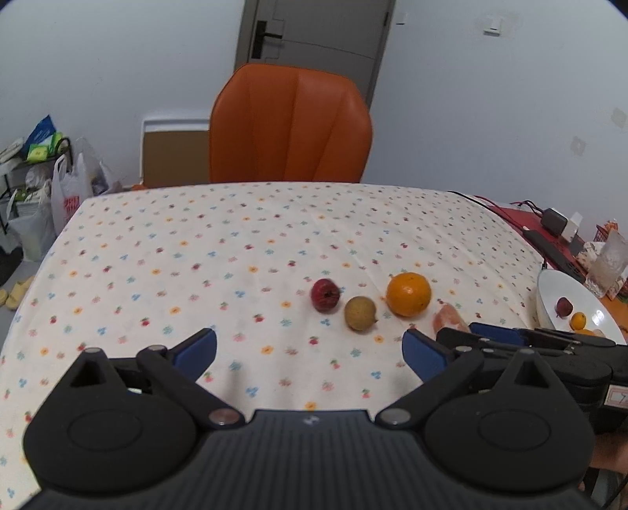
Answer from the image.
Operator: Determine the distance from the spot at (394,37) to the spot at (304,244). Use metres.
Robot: 1.799 metres.
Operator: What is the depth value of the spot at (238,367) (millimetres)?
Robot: 184 millimetres.
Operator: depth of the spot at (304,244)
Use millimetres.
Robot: 307 millimetres.
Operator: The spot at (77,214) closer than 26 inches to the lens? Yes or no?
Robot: Yes.
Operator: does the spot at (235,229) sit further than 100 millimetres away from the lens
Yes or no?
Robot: Yes.
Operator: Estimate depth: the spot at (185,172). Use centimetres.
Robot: 150.3 centimetres.
